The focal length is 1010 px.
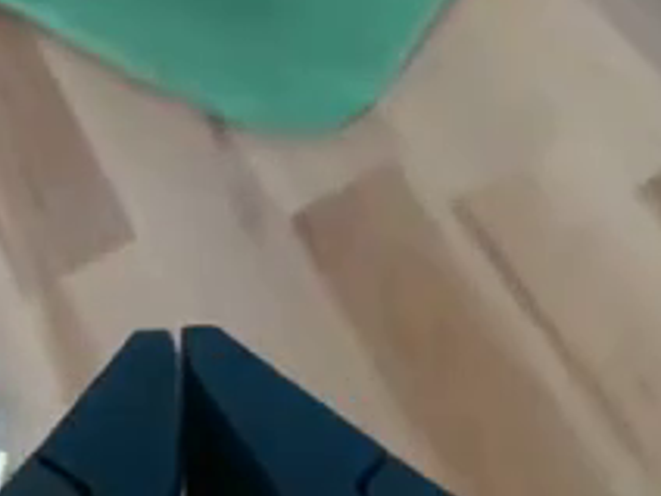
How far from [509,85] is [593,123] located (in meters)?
0.027

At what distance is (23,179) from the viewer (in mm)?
334

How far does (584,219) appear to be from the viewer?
1.044 feet

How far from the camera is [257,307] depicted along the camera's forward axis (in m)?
0.312

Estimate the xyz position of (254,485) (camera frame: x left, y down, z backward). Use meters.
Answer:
(0.006, 0.017, -0.074)

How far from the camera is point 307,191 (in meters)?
0.327

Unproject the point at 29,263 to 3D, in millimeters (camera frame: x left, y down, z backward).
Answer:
(98, 5, -321)

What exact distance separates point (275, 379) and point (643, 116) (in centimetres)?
26.1

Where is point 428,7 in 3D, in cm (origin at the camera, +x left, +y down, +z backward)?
(-3.1, -8.0, -34.7)

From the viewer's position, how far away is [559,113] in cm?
33.2

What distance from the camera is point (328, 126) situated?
33.5 centimetres

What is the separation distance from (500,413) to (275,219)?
0.283 ft

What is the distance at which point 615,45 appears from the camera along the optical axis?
0.341 meters

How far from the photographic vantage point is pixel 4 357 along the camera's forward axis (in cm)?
30.9

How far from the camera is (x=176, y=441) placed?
78mm
